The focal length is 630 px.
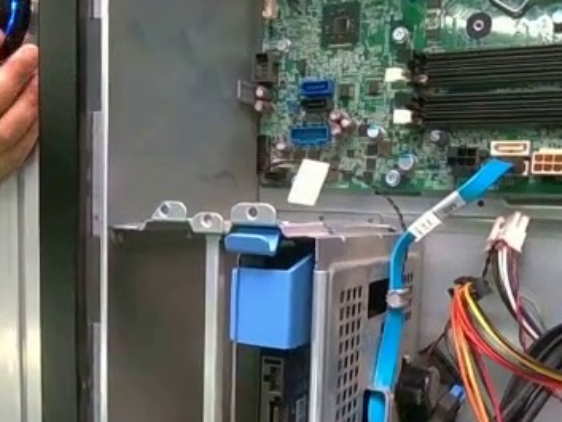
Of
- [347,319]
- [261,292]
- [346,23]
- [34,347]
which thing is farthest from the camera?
[34,347]

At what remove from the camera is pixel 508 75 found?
0.307 meters

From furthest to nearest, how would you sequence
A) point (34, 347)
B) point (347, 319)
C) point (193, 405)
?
point (34, 347), point (193, 405), point (347, 319)

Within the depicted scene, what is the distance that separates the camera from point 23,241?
0.483 metres

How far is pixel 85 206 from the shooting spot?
0.757 ft

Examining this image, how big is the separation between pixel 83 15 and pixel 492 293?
0.746ft

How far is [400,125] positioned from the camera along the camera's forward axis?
0.336 m

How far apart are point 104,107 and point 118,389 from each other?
4.62 inches

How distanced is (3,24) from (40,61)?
245 mm

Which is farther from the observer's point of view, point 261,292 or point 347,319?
point 347,319

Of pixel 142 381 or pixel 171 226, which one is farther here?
pixel 142 381

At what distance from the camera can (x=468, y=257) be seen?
0.329 m

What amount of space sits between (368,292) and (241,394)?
0.072 meters

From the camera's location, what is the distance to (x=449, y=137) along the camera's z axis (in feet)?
1.055

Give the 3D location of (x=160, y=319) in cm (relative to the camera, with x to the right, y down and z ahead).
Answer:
(-5.7, 5.2, 29.5)

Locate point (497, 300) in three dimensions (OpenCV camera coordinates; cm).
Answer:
(11.1, 4.6, 31.8)

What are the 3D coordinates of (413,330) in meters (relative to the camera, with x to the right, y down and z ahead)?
(0.069, 0.063, 0.326)

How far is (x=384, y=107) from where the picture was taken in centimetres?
34.0

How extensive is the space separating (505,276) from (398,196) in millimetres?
75

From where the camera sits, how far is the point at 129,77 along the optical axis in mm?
282

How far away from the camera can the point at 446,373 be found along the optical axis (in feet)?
1.077

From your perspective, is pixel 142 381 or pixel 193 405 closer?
pixel 142 381
